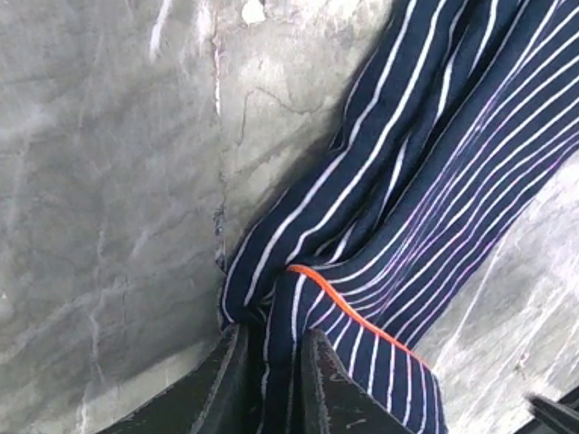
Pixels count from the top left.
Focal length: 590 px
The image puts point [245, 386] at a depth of 12.0cm.
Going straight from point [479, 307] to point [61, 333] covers 17.1cm.
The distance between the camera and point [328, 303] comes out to 15.2cm.
